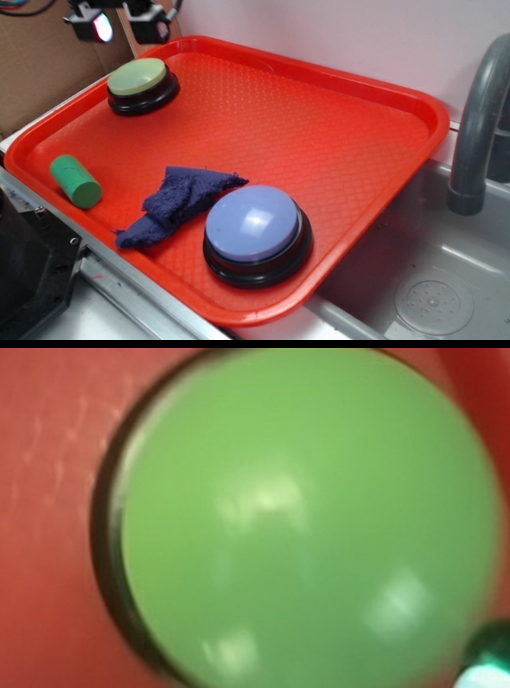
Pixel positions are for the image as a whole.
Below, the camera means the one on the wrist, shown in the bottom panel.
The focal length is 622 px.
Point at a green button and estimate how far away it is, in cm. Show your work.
Position in the image: (302, 525)
Endpoints: (181, 687), (413, 369)
Apparent size = sqrt((413 - 181)**2 + (687 - 369)**2) = 394 px
True size ~ 7.4 cm
Depth = focal length * true size / apparent size = 622 * 7.4 / 394 = 11.7 cm
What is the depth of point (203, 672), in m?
0.11
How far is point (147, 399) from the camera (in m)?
0.13
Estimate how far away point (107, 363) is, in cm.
14.3
